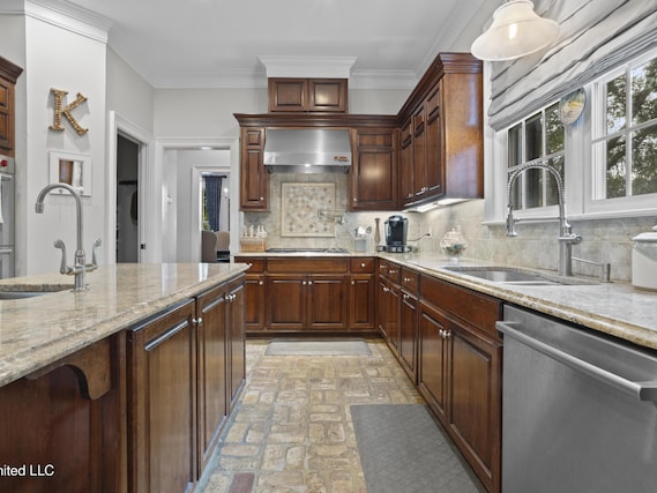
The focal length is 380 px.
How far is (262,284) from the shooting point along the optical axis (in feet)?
12.6

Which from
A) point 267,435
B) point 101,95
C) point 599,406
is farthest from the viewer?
point 101,95

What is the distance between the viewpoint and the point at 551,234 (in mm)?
2054

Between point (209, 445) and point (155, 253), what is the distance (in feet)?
10.9

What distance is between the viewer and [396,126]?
4.21 metres

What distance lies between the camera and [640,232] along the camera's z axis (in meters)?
1.50

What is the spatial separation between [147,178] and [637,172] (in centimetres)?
451

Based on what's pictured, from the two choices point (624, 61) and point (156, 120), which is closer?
point (624, 61)

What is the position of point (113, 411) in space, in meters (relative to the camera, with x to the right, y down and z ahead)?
(-0.53, 0.40, 0.91)

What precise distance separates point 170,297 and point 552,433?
3.85ft

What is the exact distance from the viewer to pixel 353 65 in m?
4.26

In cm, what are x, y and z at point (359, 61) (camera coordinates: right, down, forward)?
(35, -206, 421)

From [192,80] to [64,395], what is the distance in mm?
4377

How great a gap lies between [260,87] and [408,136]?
1934 mm

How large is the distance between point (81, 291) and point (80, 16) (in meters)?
3.27

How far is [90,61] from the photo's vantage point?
11.1 ft

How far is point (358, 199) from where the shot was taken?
4.23m

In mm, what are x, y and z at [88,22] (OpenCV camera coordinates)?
(-2152, -2007, 3334)

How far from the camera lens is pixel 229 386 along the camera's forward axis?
80.9 inches

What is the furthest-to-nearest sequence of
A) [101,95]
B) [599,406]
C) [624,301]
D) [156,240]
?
[156,240] > [101,95] > [624,301] > [599,406]

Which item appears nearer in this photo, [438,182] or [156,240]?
[438,182]

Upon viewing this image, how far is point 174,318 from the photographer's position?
124 centimetres

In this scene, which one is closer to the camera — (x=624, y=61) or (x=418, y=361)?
(x=624, y=61)
